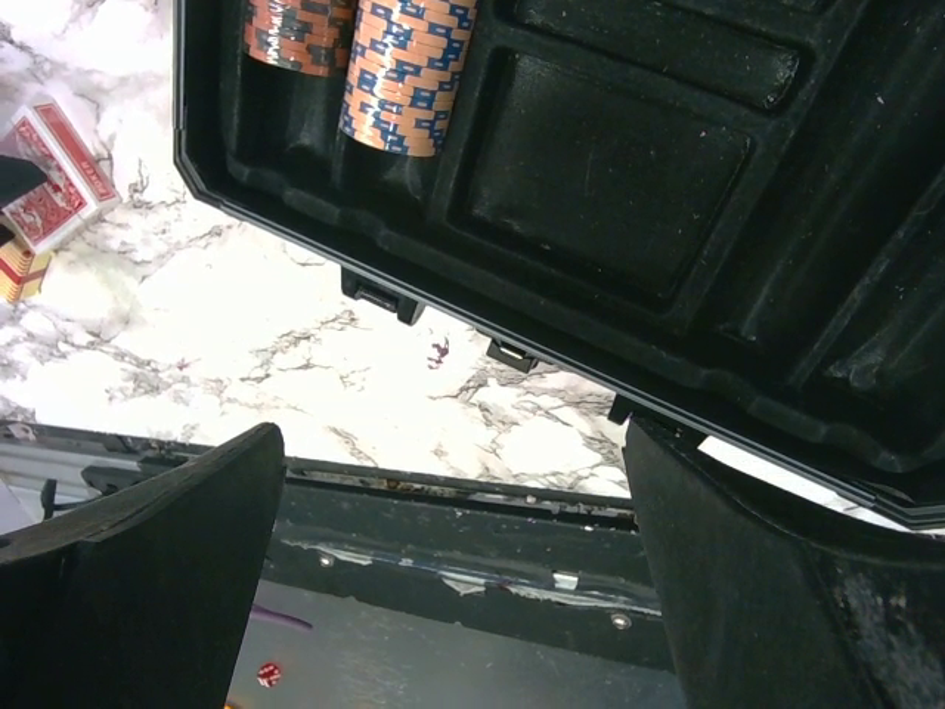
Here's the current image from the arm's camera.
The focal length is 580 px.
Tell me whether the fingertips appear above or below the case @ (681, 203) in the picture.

below

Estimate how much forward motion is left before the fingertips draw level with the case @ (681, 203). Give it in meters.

0.099

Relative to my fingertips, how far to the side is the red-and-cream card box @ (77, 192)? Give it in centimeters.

23.2 to the left

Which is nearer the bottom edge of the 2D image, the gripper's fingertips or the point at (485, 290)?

the gripper's fingertips

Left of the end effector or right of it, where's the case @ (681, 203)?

right

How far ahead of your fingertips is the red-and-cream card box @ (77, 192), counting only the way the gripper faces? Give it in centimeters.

21.6

